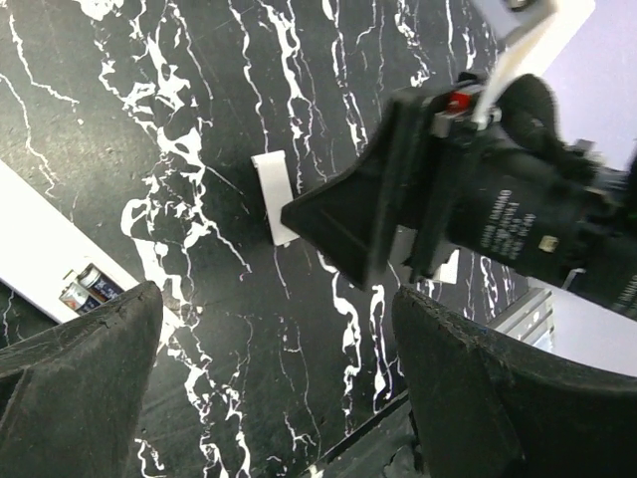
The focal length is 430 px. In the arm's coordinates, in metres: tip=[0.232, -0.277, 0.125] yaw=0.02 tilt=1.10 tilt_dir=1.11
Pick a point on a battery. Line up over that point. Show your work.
Battery: at (93, 279)
Going straight down, the gripper lands at: (139, 281)
Gap right in the image ≈ -0.031 m
Gap up in the image ≈ 0.003 m
Image right, in the arm's axes = (cos(yaw), sin(yaw)) = (cos(0.02), sin(0.02)) = (1.000, 0.020)
Image up, in the arm's axes = (-sin(yaw), cos(yaw)) = (-0.020, 1.000)
Move = gap right × image right + gap up × image up = -0.031 × (1.000, 0.020) + 0.003 × (-0.020, 1.000) = (-0.031, 0.002) m
Goal = tip + move = (0.232, -0.277) + (-0.031, 0.002) = (0.201, -0.275) m
Distance to move = √((-0.031)² + 0.002²) = 0.031 m
Lined up before the move (within 0.02 m)? 0.031 ≥ 0.02, so no
